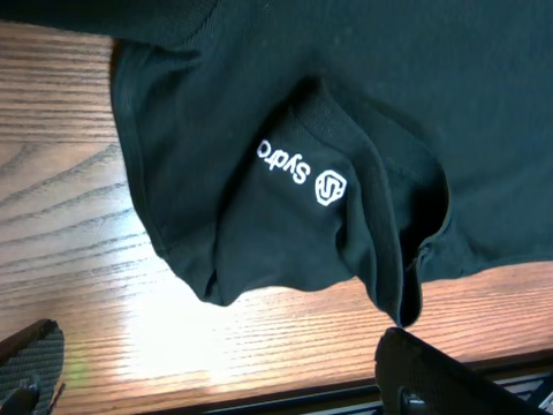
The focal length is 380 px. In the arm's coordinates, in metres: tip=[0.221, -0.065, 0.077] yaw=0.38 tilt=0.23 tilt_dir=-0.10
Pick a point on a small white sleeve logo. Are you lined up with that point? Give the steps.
Small white sleeve logo: pixel (330, 180)
Spot straight below the gripper: (181, 181)
Gap right in the image: about 0.068 m
Gap up in the image: about -0.002 m
Image right, in the arm's axes = (cos(yaw), sin(yaw)) = (cos(0.38), sin(0.38)) = (0.929, 0.371)
Image up, in the arm's axes = (-sin(yaw), cos(yaw)) = (-0.371, 0.929)
Move = gap right * image right + gap up * image up = 0.068 * (0.929, 0.371) + (-0.002) * (-0.371, 0.929) = (0.064, 0.023) m
Goal = tip + move = (0.221, -0.065) + (0.064, 0.023) = (0.285, -0.042) m
Distance to move = sqrt(0.064^2 + 0.023^2) = 0.068 m
Lined up (within 0.02 m)? 0.068 >= 0.02, so no
